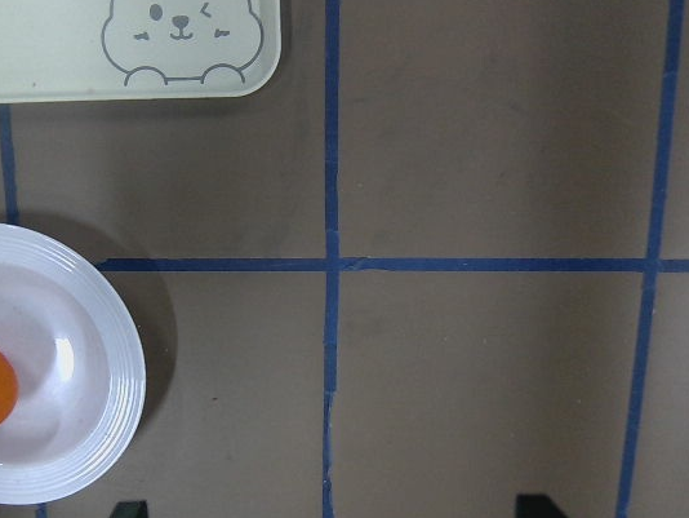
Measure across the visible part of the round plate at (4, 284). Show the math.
True size ~ 22.4 cm
Edge pixels: (7, 225), (7, 503)
Size in pixels = 503 - 225 = 278 px
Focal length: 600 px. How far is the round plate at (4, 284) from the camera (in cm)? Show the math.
Depth = focal length * true size / size in pixels = 600 * 22.4 / 278 = 48.3 cm
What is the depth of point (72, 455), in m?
0.48
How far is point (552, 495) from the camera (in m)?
0.48
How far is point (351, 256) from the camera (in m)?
0.45
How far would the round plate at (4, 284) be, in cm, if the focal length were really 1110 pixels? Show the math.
Depth = focal length * true size / size in pixels = 1110 * 22.4 / 278 = 89.4 cm
